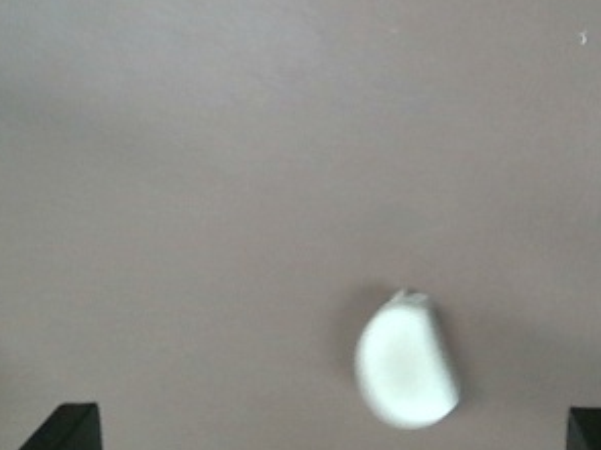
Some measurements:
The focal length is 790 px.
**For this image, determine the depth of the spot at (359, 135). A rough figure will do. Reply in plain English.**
It's roughly 0.41 metres from the lens.

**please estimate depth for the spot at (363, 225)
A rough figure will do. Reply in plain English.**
0.42 metres, roughly.

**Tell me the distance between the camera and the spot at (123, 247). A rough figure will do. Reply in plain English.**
Depth: 0.44 metres.

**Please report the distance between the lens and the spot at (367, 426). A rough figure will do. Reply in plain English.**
The spot at (367, 426) sits about 0.43 metres away.

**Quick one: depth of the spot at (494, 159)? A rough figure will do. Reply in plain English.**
0.40 metres from the camera.

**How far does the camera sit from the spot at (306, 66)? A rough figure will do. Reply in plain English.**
Approximately 0.41 metres.

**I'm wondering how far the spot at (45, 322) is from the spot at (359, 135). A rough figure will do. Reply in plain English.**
0.20 metres

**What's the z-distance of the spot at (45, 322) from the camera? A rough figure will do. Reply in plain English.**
0.45 metres from the camera.

